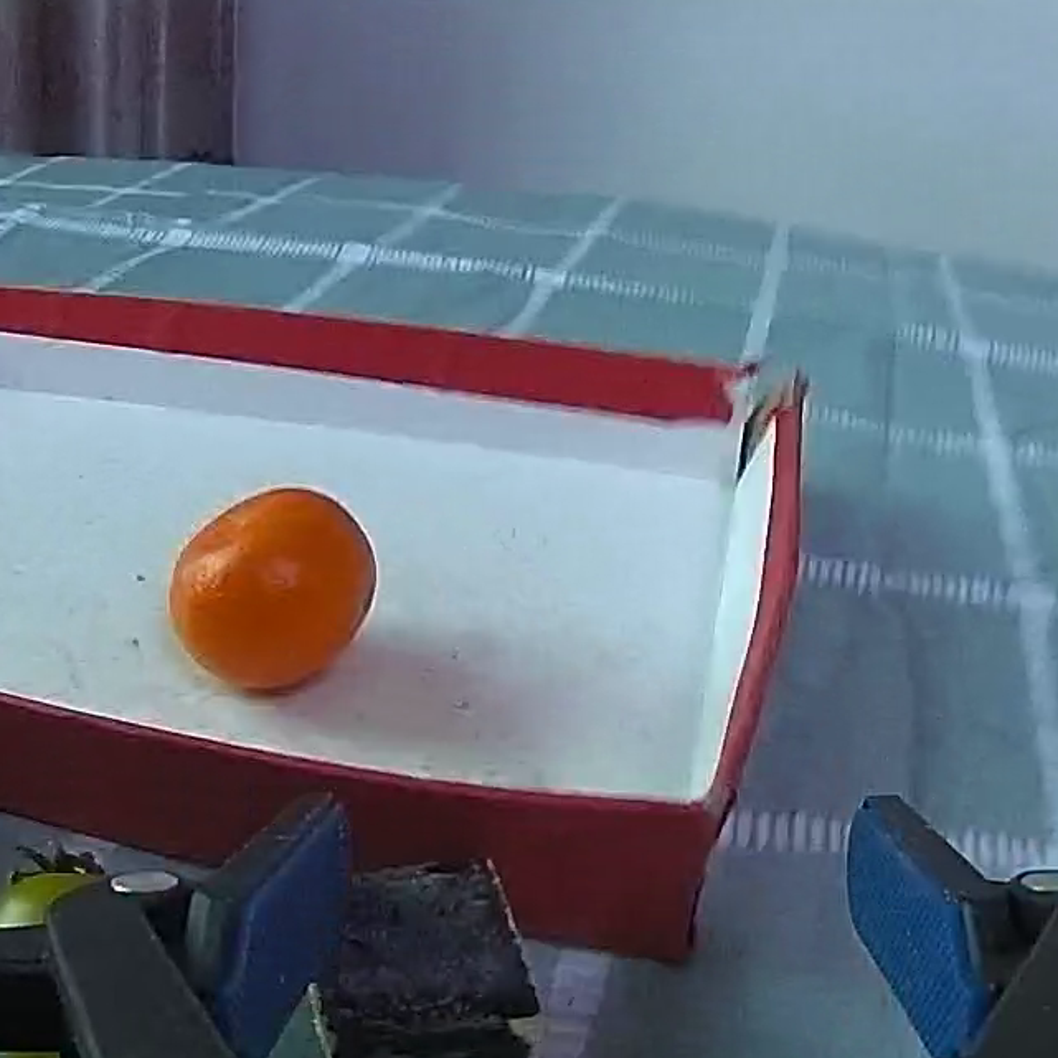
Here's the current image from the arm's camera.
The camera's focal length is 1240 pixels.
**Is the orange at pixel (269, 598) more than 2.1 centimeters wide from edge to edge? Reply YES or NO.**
YES

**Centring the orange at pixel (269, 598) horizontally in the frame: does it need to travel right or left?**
right

